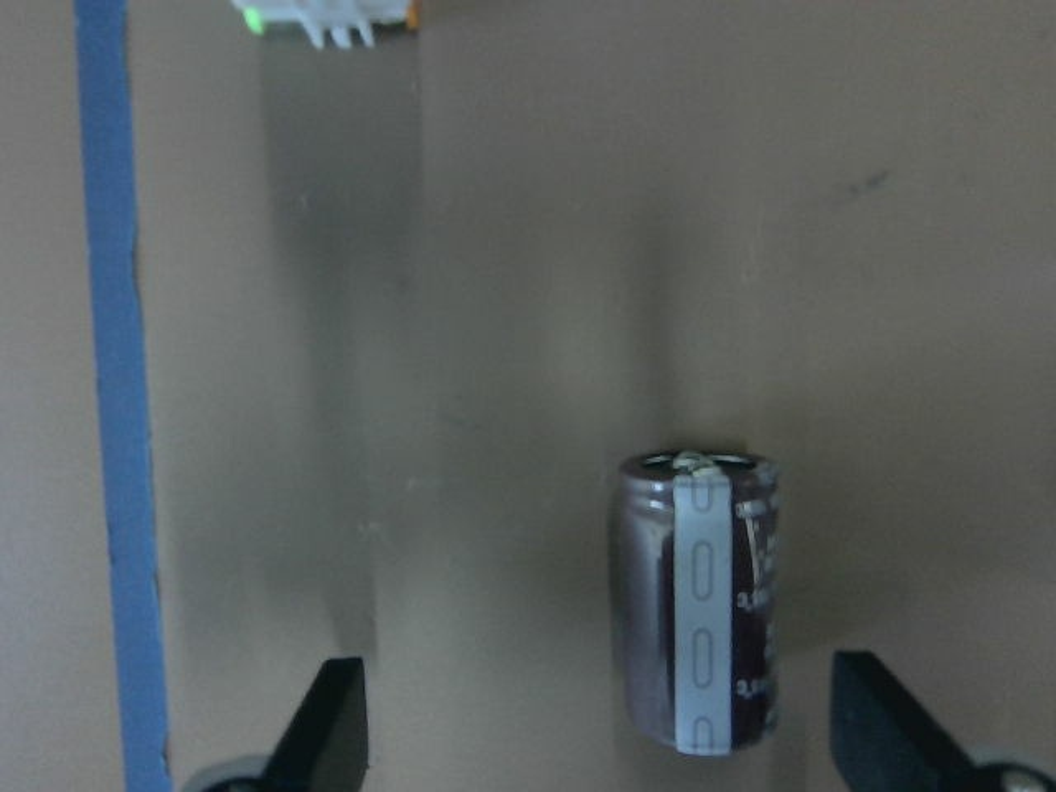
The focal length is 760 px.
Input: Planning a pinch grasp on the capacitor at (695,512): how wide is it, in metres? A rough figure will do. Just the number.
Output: 0.03
